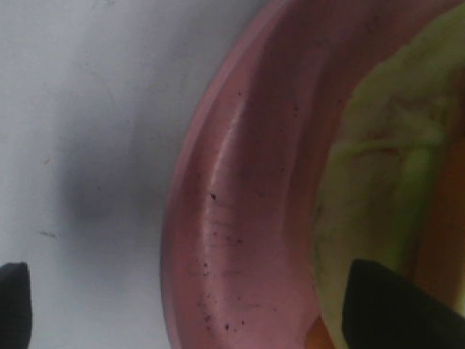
planar TCP move to the sandwich at 384,173	6 cm to the right and 2 cm up
side offset from the jaws to the pink plate at 235,248	2 cm to the right
jaw tips to the pink plate at 235,248 forward along the tool axis	4 cm
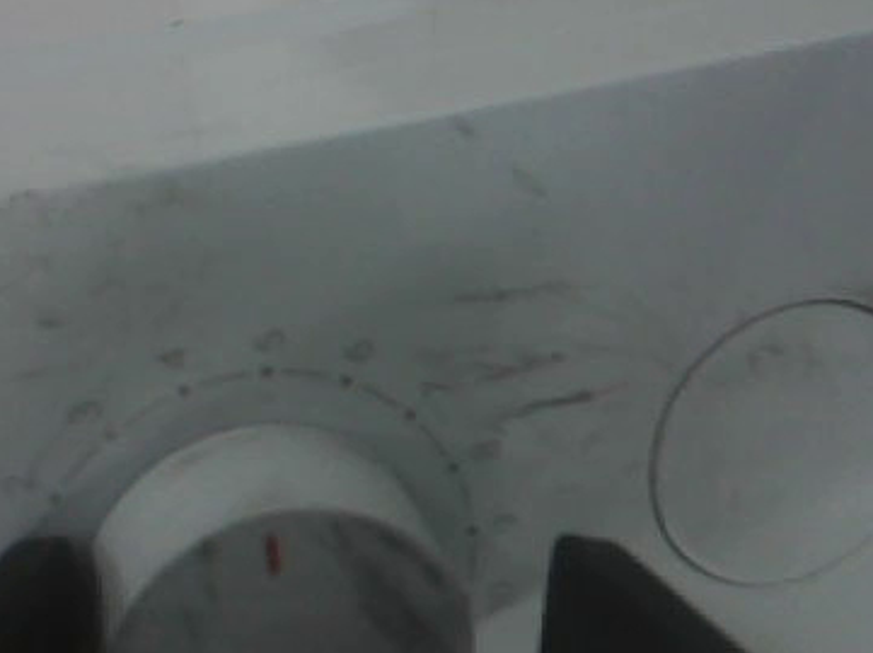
planar TCP move to the round button at 789,436	6 cm to the right and 1 cm up
jaw tips to the round button at 789,436 forward along the tool axis	2 cm
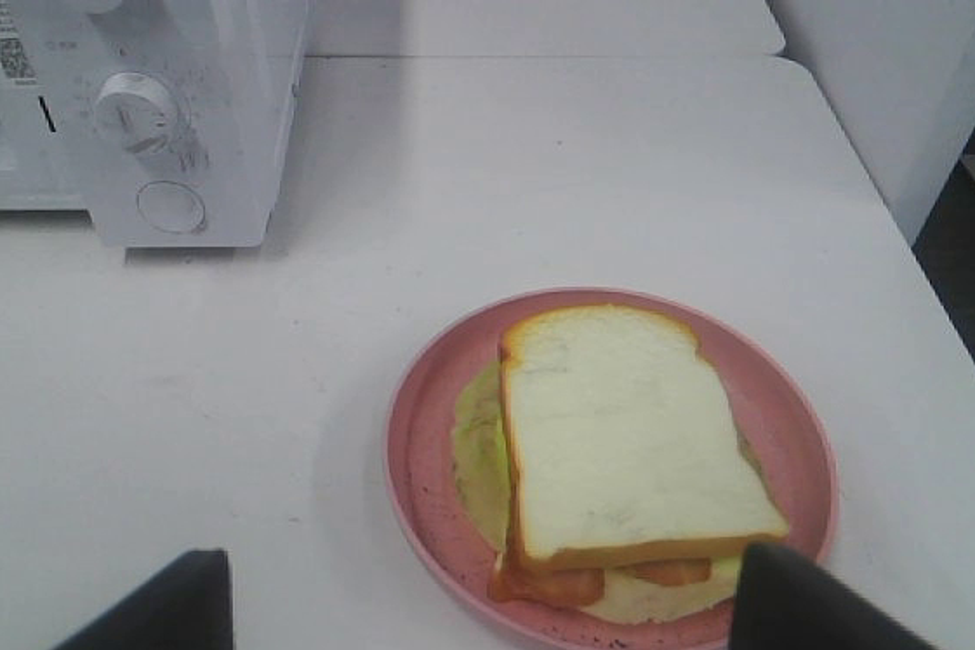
jaw tips to the round pink plate at 777,417 forward along the tool axis	30 cm
